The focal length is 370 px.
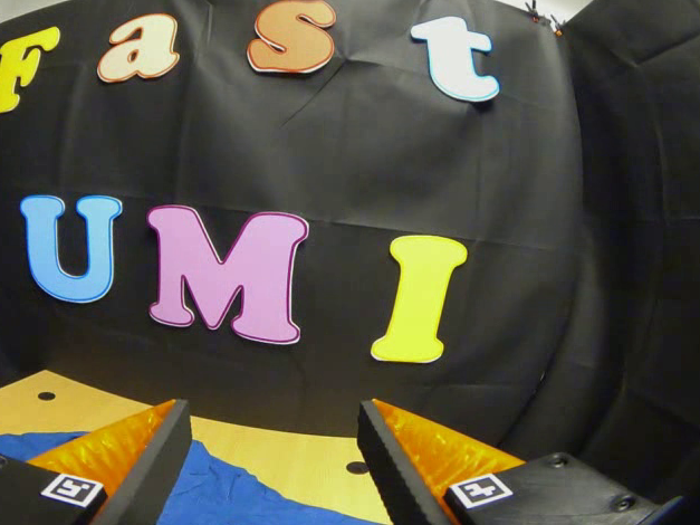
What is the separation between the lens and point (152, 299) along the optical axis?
69.6cm

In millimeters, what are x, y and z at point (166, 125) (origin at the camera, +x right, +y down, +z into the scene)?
(-368, -325, 616)

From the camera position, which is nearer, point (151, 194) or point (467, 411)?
point (151, 194)

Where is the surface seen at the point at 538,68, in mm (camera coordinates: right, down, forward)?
(493, -503, 654)

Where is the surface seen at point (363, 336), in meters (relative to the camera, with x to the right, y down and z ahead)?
(0.032, 0.175, 0.732)

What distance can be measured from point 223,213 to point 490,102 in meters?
0.63

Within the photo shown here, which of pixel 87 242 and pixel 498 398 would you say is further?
pixel 498 398

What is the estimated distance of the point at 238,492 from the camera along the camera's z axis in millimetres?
517

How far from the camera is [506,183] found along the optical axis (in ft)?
2.27

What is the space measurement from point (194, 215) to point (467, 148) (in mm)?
576

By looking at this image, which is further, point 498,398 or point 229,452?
point 498,398

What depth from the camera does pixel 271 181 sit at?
0.66 metres

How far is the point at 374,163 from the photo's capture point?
2.184 feet

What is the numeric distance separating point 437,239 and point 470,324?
22.8cm

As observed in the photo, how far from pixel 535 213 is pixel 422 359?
433 millimetres

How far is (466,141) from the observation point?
2.199 ft

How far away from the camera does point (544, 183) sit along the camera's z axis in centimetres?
70.0

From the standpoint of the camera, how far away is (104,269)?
2.188ft

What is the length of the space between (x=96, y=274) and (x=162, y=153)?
35.7cm

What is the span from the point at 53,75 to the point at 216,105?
0.51 meters

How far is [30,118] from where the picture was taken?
22.07 inches
